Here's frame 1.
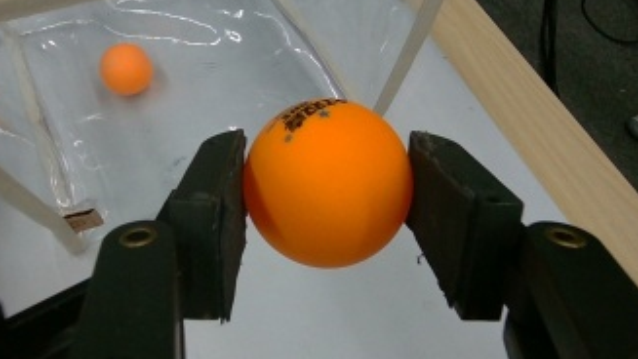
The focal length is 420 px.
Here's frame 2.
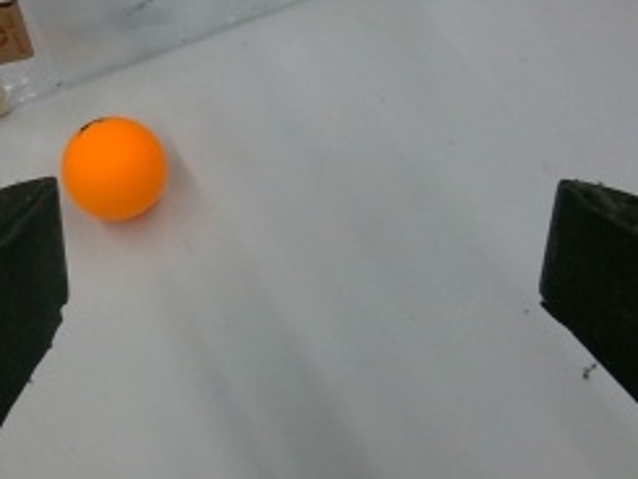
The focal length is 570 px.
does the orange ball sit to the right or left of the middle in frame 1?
Left
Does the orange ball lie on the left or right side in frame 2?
Left
